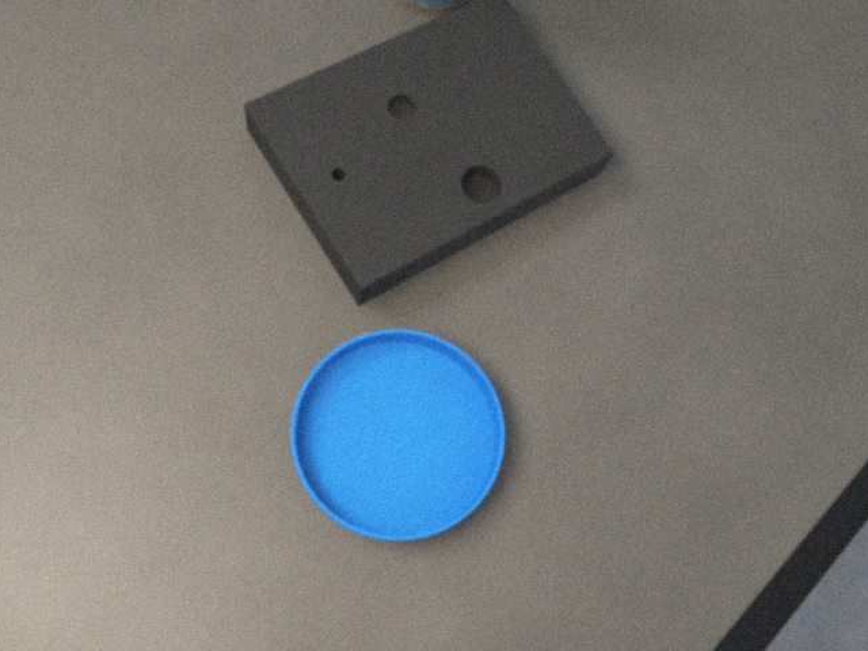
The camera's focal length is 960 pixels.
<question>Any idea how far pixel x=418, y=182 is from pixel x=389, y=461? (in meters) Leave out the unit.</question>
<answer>0.116</answer>
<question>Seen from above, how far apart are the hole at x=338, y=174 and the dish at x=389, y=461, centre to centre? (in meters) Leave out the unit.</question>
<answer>0.109</answer>
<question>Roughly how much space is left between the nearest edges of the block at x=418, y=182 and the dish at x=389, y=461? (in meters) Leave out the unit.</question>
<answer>0.016</answer>
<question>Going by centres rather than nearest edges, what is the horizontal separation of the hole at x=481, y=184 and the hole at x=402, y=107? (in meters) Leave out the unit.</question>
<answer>0.048</answer>
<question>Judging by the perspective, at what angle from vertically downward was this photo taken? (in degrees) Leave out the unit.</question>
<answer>19</answer>
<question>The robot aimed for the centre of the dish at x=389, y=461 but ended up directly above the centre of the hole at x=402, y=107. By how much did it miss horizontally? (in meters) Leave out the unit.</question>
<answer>0.139</answer>
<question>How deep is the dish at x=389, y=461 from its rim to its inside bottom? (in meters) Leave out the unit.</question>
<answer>0.011</answer>
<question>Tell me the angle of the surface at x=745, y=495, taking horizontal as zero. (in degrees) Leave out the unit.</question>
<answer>0</answer>
